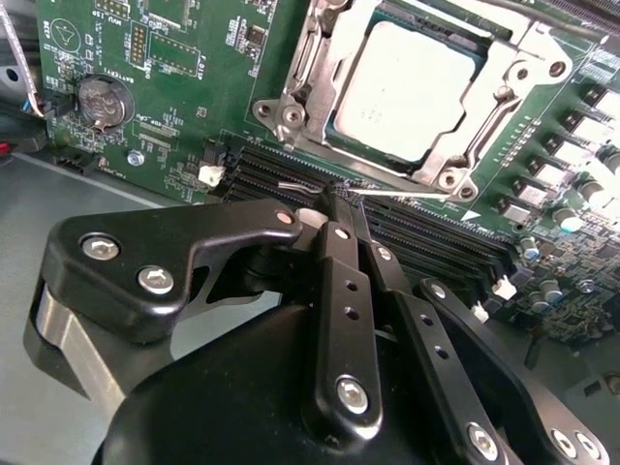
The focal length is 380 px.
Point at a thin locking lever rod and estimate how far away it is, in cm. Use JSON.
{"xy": [397, 194], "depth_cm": 17.3}
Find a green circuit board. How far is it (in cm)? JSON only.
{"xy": [146, 87], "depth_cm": 16.2}
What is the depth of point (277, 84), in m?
0.153
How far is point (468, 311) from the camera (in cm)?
11.4
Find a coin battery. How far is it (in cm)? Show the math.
Location: (104, 100)
Edge pixels: (96, 76), (113, 127)
Size in pixels = √((113 − 96)² + (127 − 76)²) = 54 px
Actual size ≈ 2.2 cm
Distance = focal length × actual size ÷ size in pixels = 380 × 2.2 ÷ 54 = 15.5 cm
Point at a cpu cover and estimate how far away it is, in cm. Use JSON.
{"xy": [314, 72], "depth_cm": 14.2}
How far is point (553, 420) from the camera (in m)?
0.083
